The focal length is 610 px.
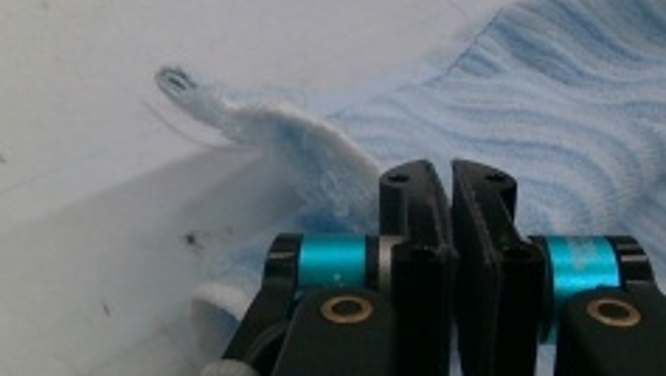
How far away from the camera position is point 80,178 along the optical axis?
6.73 inches

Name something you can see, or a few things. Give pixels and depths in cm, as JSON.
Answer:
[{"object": "cloth", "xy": [569, 127], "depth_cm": 19.8}]

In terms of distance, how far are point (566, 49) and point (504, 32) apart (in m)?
0.024

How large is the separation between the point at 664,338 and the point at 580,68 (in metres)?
0.178

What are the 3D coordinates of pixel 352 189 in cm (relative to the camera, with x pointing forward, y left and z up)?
(16.0, -0.6, 0.0)

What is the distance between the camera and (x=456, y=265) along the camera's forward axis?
86 mm

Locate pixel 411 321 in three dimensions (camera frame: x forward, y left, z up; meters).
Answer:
(0.082, -0.011, -0.018)

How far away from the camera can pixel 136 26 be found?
0.218m

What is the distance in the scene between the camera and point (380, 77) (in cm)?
22.1

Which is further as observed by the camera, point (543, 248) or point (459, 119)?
point (459, 119)

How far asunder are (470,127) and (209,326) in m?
0.103

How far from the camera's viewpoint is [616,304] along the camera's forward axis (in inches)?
2.77

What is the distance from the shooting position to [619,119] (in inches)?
7.92

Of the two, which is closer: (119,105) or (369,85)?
(119,105)

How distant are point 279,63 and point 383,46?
0.146ft

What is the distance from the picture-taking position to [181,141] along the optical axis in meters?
0.186

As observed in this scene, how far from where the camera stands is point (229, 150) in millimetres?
187

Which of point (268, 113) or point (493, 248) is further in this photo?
point (268, 113)
